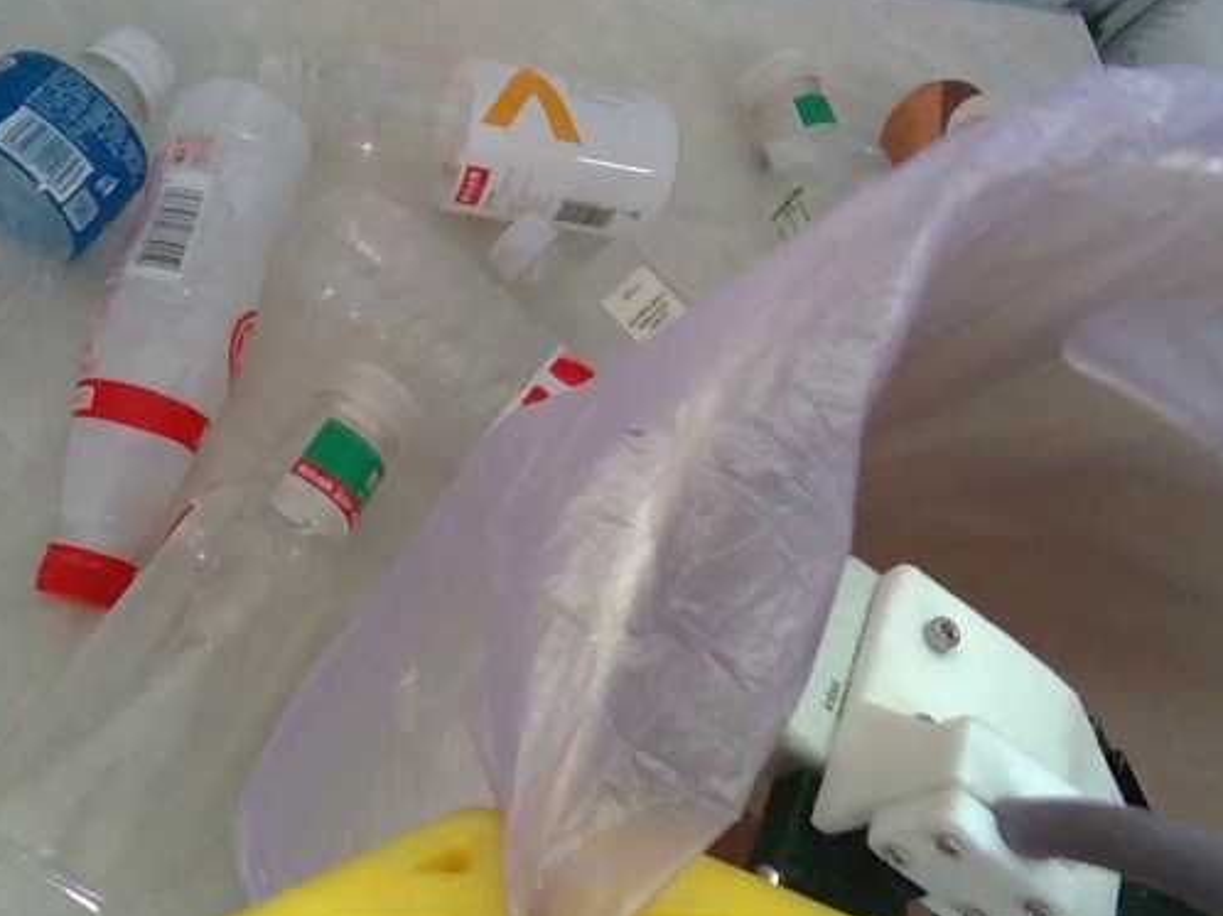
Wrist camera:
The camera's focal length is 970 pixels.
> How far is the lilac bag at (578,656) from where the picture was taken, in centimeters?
8.3 cm.
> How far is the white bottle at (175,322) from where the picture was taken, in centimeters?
34.2 cm.
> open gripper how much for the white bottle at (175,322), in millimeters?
Somewhere near 50 mm.
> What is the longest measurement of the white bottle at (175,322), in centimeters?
Best guess, 20.4 cm.
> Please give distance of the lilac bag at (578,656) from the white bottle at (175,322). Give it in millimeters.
It comes to 299 mm.
